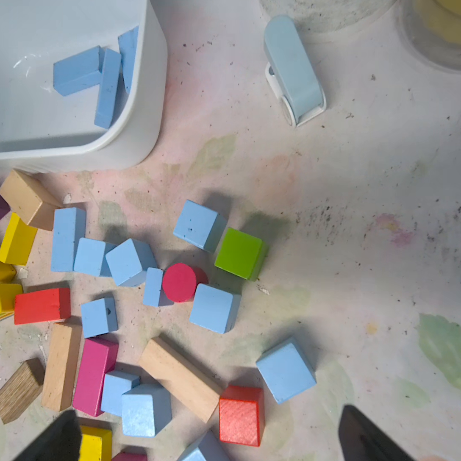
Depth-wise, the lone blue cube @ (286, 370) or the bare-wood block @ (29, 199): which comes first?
Going with the lone blue cube.
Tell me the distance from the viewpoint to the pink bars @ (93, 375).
Around 26.4 centimeters.
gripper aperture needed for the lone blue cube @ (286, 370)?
3.0 centimeters wide.
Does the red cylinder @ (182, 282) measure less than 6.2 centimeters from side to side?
Yes.
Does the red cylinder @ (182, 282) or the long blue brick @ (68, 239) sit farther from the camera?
The long blue brick is further.
